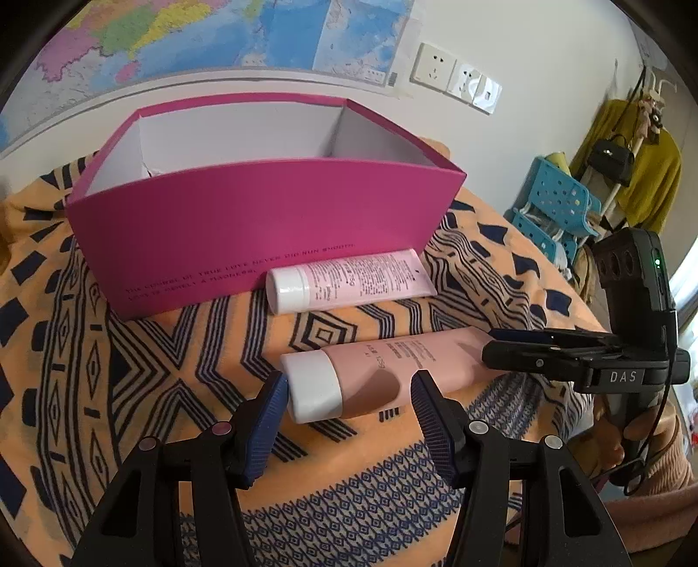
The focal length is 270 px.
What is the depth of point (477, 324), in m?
0.232
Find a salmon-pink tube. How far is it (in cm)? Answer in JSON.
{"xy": [393, 362], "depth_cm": 14.2}
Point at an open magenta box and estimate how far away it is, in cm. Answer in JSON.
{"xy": [262, 218], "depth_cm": 14.9}
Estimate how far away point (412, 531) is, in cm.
11.0
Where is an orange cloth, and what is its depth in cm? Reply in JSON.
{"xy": [131, 349], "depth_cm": 13.8}
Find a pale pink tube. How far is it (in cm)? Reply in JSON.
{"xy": [362, 279], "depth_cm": 19.9}
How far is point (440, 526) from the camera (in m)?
0.115
